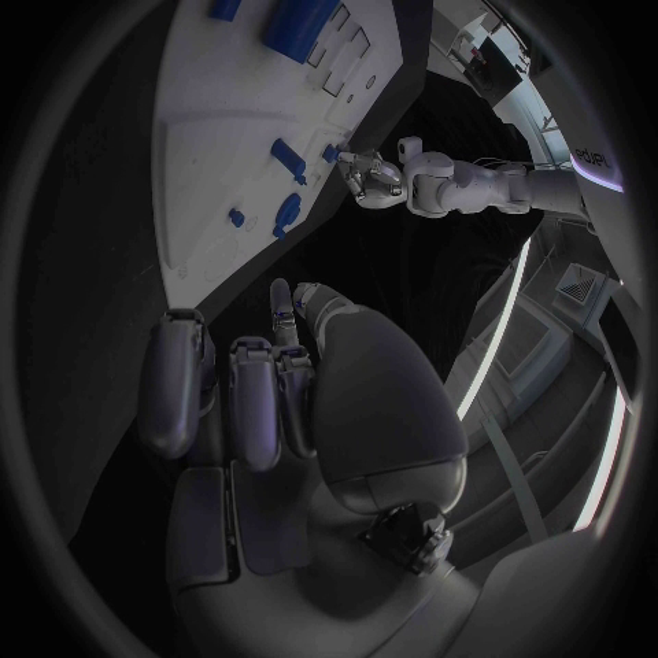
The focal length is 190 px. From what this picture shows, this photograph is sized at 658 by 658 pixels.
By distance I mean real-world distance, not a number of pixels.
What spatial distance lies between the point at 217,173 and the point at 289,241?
1.334ft

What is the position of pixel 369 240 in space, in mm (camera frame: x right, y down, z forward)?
(206, -323, 798)

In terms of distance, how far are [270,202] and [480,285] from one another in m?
1.426

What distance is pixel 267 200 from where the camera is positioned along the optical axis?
24.0cm

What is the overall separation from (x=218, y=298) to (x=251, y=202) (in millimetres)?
189

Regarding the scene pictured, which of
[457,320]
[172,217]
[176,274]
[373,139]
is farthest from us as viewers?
[457,320]

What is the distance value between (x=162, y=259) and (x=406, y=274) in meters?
0.938

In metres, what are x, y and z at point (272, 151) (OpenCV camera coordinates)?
(-0.053, -0.143, 0.149)

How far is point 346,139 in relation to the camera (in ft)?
0.935

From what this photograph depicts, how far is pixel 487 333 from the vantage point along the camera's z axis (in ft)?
6.199

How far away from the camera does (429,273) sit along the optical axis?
899 mm

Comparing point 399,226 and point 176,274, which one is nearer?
point 176,274

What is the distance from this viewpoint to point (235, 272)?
12.28 inches

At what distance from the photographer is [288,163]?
0.152 m

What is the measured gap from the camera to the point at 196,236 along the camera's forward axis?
0.456 feet

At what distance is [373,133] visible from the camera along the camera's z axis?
0.401 metres

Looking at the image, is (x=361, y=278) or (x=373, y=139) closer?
(x=373, y=139)

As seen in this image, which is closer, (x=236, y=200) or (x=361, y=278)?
(x=236, y=200)

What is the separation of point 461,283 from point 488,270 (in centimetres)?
31.4

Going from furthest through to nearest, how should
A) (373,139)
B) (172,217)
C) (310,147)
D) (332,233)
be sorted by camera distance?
1. (332,233)
2. (373,139)
3. (310,147)
4. (172,217)

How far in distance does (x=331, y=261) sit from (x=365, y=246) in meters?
0.171

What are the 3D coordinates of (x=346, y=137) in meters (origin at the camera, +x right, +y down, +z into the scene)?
(0.041, -0.293, 0.281)

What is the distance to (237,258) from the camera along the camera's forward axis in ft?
0.906
